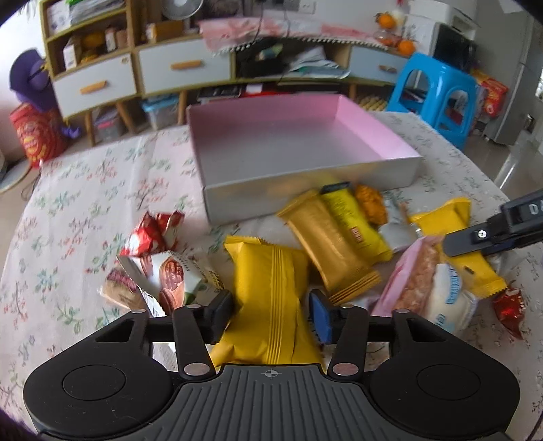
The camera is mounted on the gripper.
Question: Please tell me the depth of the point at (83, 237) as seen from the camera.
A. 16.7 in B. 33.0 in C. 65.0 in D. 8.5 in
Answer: D.

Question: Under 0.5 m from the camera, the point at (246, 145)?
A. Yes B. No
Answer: A.

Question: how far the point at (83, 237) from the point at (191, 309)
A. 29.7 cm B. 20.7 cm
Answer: B.

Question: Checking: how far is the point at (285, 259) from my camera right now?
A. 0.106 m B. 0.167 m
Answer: B.

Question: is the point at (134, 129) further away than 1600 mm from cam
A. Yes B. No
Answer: B.

